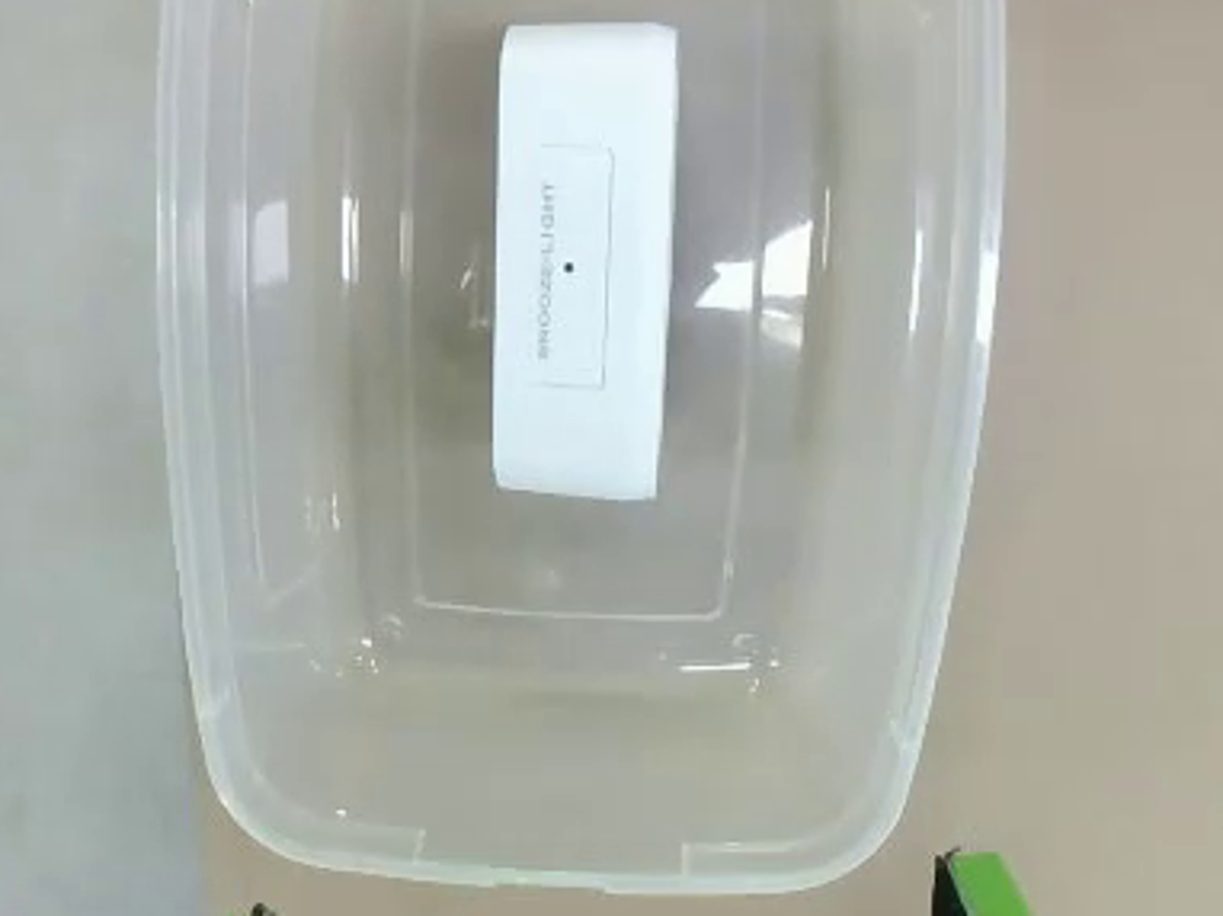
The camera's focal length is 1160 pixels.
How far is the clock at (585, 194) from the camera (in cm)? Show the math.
True size: about 13.4 cm
Edge pixels: (577, 497), (590, 23)
Size in pixels = sqrt((590 - 577)^2 + (497 - 23)^2) = 474 px
Depth = focal length * true size / size in pixels = 1160 * 13.4 / 474 = 32.8 cm
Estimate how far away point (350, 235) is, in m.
0.37
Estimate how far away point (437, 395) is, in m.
0.39
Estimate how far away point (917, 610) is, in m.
0.31
